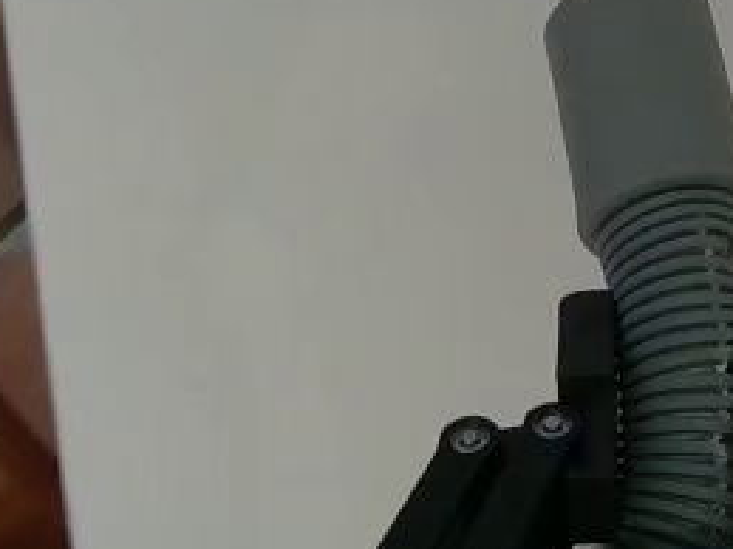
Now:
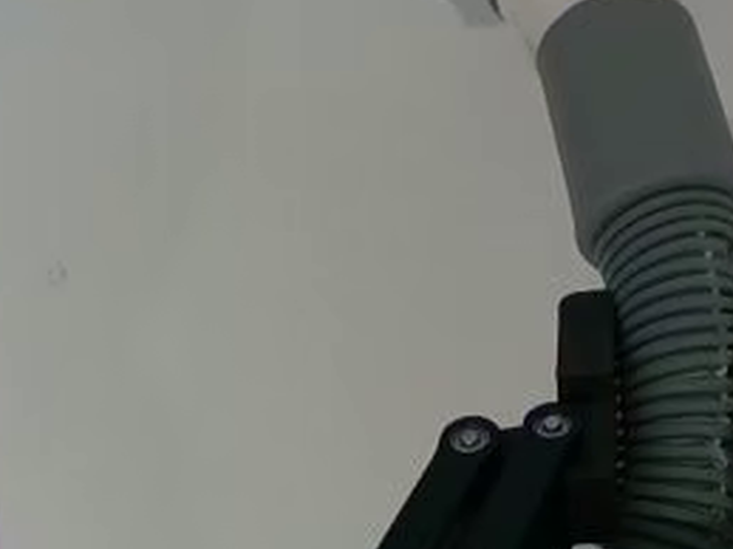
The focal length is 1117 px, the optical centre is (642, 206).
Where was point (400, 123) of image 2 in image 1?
[433, 105]
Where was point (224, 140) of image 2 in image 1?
[266, 116]
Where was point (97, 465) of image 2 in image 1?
[133, 409]
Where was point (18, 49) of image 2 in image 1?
[73, 29]
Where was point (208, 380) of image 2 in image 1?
[241, 334]
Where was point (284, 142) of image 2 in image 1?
[322, 120]
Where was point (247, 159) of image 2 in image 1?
[287, 134]
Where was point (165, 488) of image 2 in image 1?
[197, 432]
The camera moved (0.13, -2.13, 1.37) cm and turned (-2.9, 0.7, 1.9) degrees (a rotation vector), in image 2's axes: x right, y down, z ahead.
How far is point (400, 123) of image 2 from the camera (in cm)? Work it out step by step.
Same point in image 1: (433, 105)
Lens distortion: small
Corrected for the turn = (433, 105) rotated by (2.9, -0.7, -1.9) degrees = (413, 55)
Shift in y = 55 - 123 = -68 px
Pixels from centre = 55 - 206 = -151 px
Depth = (focal length · move down - pixels from centre · move ahead) / shift = (1117 · (-2.13) - (-151) · 1.37) / (-68) = (-2379.21 - (-206.87)) / (-68) = -2172.34 / (-68) = 31.9 cm
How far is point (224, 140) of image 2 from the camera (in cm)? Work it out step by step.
Same point in image 1: (266, 116)
Lens distortion: small
Corrected for the turn = (266, 116) rotated by (2.9, -0.7, -1.9) degrees = (245, 71)
Shift in y = 71 - 140 = -69 px
Pixels from centre = 71 - 206 = -135 px
Depth = (focal length · move down - pixels from centre · move ahead) / shift = (1117 · (-2.13) - (-135) · 1.37) / (-69) = (-2379.21 - (-184.95)) / (-69) = -2194.26 / (-69) = 31.8 cm
